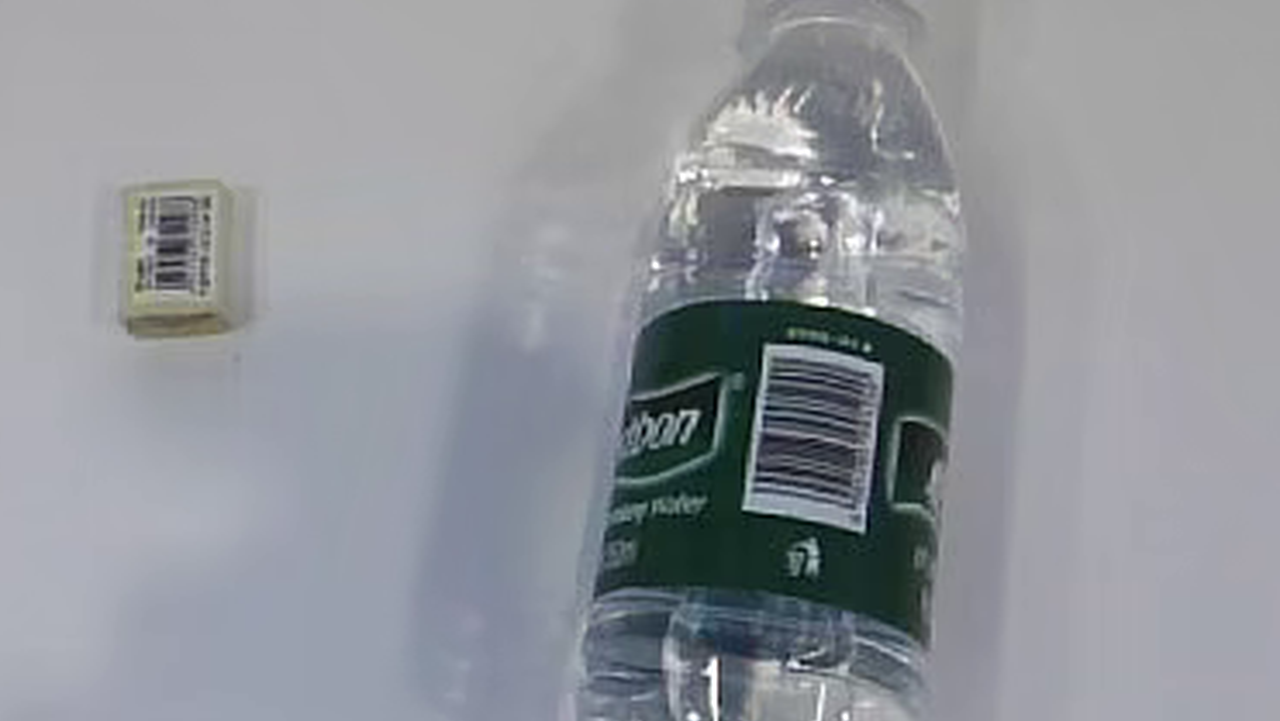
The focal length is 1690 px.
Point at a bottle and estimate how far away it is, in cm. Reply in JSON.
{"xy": [757, 629], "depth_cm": 27.8}
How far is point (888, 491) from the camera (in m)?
0.287
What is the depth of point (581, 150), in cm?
37.4
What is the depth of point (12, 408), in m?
0.363
